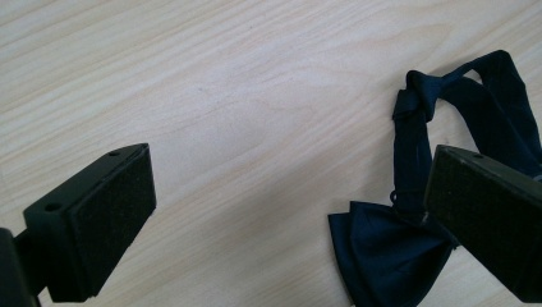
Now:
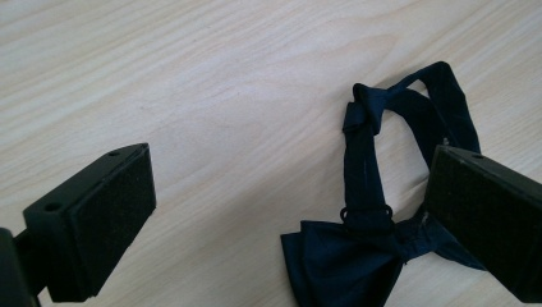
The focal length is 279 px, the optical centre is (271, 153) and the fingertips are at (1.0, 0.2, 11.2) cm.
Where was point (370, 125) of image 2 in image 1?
[423, 112]
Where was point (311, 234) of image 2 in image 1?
[359, 215]
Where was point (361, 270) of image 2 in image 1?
[409, 252]
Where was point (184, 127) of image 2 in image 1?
[239, 108]
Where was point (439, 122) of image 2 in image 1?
[496, 111]
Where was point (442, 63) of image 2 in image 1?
[502, 51]
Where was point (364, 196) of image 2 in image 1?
[416, 179]
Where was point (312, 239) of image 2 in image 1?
[360, 220]
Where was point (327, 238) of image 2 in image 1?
[375, 219]
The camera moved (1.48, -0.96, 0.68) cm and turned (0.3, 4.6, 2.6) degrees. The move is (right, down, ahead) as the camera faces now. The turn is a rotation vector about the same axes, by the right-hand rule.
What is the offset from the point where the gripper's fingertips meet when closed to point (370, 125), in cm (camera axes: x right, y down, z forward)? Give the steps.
In image 1: (423, 112)
Lens distortion: small
Corrected for the turn = (423, 112) rotated by (-0.3, -4.6, -2.6) degrees = (393, 109)
Parallax in x = 393 − 370 = 23 px
Pixels from centre = 393 − 271 = 122 px
Depth = (focal length × move right − pixels from centre × move ahead) / parallax = (279 × 1.48 − 122 × 0.68) / 23 = (412.92 − 82.96) / 23 = 329.96 / 23 = 14.3 cm
Right of the camera = (x − centre x) × depth / focal length = (370 − 271) × 14.3 / 279 = 5.1 cm
Down from the camera = (y − centre y) × depth / focal length = (125 − 153) × 14.3 / 279 = -1.4 cm
Offset = (right, down, depth) − fingertips = (5.1, -1.4, 14.3) − (1.0, 0.2, 11.2) = (4.1, -1.6, 3.1) cm
If I closed now, would that point be between the fingertips? no
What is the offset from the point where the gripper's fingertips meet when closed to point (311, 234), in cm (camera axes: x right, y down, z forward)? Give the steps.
In image 1: (359, 215)
Lens distortion: small
Corrected for the turn = (359, 215) rotated by (-0.3, -4.6, -2.6) degrees = (338, 212)
Parallax in x = 338 − 311 = 27 px
Pixels from centre = 338 − 271 = 67 px
Depth = (focal length × move right − pixels from centre × move ahead) / parallax = (279 × 1.48 − 67 × 0.68) / 27 = (412.92 − 45.56) / 27 = 367.36 / 27 = 13.6 cm
Right of the camera = (x − centre x) × depth / focal length = (311 − 271) × 13.6 / 279 = 1.9 cm
Down from the camera = (y − centre y) × depth / focal length = (234 − 153) × 13.6 / 279 = 3.9 cm
Offset = (right, down, depth) − fingertips = (1.9, 3.9, 13.6) − (1.0, 0.2, 11.2) = (0.9, 3.7, 2.4) cm
If I closed now, would that point be between the fingertips? no
